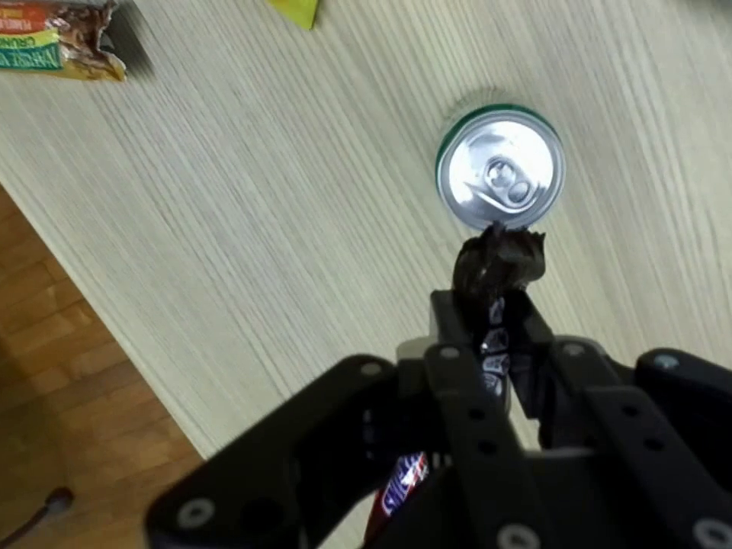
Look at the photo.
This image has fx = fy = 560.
Quick one: depth of the point at (640,325)? Answer: 14.3 inches.
how far between the point at (640,325) and the point at (577,167) Answer: 4.6 inches.
What distance separates the point at (577,167) from the camera? Answer: 13.0 inches.
What distance separates the point at (46,29) from the camera? Answer: 12.8 inches.
Which is nearer to us in this shot, the point at (384,305) or the point at (11,236)? Answer: The point at (384,305).
For this photo, is the point at (723,290) or the point at (150,377) closer to the camera? Answer: The point at (723,290).
how far away is the point at (46,29) from the point at (384,305) Answer: 10.4 inches.
Kindly provide the distance between the point at (150,377) and the point at (723,290). Answer: 16.2 inches.
